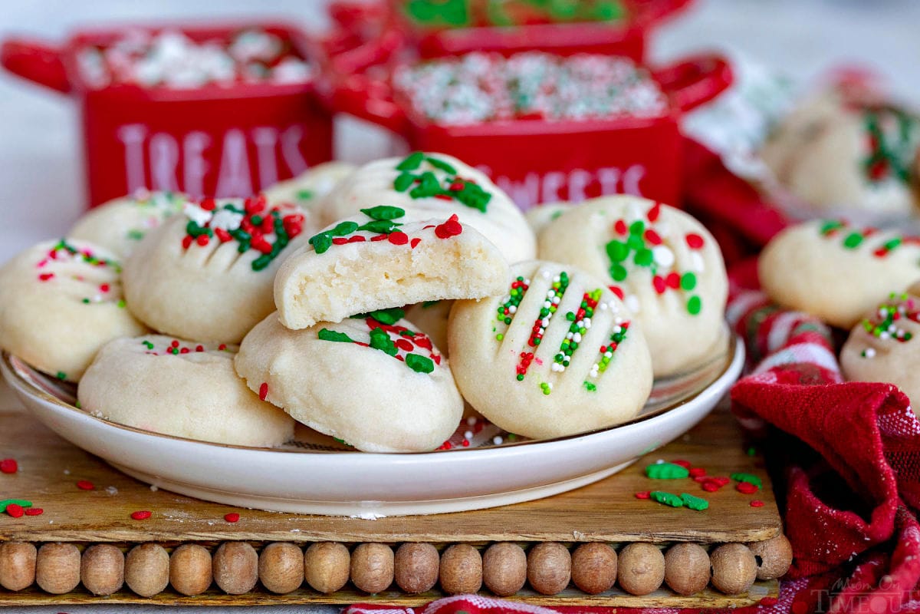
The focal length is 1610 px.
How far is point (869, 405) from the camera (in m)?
0.352
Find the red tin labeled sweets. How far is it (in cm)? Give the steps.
Position in the image: (546, 118)
Opposite edges: (333, 104), (722, 90)
Size in pixels = sqrt((722 - 333)^2 + (104 - 90)^2) = 389 px
Real size ≈ 11.5 cm
Distance from the camera = focal length * real size / size in pixels = 1610 * 11.5 / 389 = 47.6 cm
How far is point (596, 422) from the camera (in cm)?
35.7
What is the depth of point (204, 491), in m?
0.355
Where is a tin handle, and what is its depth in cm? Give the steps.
Position in the image: (695, 80)
Opposite edges: (662, 87), (731, 72)
Size in pixels = sqrt((731 - 662)^2 + (87 - 72)^2) = 71 px
Real size ≈ 2.2 cm
Distance from the camera = focal length * real size / size in pixels = 1610 * 2.2 / 71 = 49.9 cm
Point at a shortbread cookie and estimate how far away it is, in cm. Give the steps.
Position in the image: (386, 266)
Opposite edges: (275, 285), (497, 249)
Size in pixels = sqrt((497 - 275)^2 + (285 - 249)^2) = 225 px
Real size ≈ 4.9 cm
Distance from the camera = focal length * real size / size in pixels = 1610 * 4.9 / 225 = 35.1 cm
